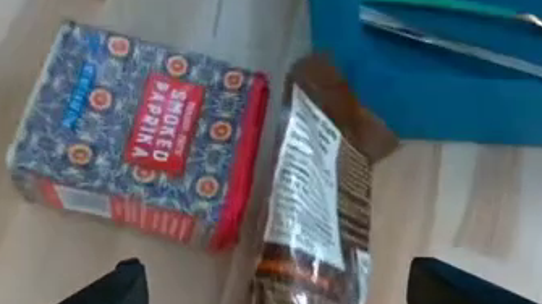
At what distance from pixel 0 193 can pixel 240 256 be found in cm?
10.2

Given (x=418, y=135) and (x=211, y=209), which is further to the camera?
(x=418, y=135)

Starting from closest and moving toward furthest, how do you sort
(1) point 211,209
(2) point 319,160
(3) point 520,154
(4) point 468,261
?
(1) point 211,209, (2) point 319,160, (4) point 468,261, (3) point 520,154

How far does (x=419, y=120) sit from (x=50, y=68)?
0.155m

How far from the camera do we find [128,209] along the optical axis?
187mm

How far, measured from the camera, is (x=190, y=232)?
194 mm

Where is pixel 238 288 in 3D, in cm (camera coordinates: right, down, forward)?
(-1.4, 5.7, 21.5)

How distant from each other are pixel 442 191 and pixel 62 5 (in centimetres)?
20.0

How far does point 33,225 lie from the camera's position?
0.676ft

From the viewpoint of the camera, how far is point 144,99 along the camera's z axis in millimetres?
193

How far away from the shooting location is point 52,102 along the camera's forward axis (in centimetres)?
18.0

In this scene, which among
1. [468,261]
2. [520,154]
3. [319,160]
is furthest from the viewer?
[520,154]

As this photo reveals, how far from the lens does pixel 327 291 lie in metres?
0.186

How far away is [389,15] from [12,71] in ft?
0.614

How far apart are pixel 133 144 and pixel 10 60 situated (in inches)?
3.55

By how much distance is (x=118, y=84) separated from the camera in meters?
0.192

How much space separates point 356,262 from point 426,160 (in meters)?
0.081

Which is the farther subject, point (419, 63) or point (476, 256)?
point (419, 63)

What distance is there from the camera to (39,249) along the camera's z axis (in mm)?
203

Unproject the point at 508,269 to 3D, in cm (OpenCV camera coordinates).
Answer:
(11.1, 5.5, 24.9)

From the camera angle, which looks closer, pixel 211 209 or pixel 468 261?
pixel 211 209

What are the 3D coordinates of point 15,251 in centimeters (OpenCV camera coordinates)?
(-10.1, 3.9, 20.0)

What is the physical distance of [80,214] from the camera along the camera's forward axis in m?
0.213
